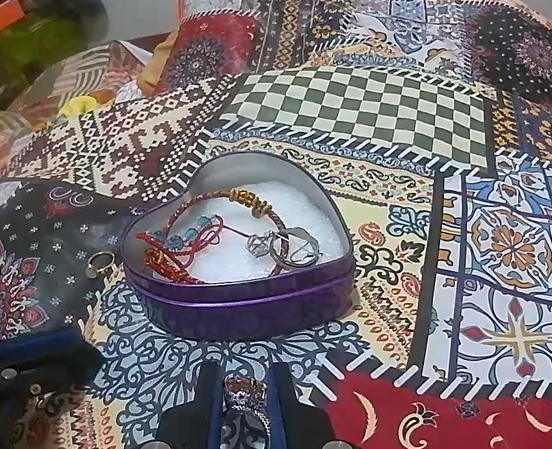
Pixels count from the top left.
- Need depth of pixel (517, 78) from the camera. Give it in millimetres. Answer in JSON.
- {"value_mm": 506}
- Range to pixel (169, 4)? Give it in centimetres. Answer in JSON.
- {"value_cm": 142.6}
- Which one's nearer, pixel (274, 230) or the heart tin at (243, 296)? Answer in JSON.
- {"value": "heart tin at (243, 296)"}
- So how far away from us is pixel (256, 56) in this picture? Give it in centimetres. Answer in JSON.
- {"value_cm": 58.6}
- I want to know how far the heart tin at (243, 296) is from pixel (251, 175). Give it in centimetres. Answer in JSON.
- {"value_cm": 7.6}
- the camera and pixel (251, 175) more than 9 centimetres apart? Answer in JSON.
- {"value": true}
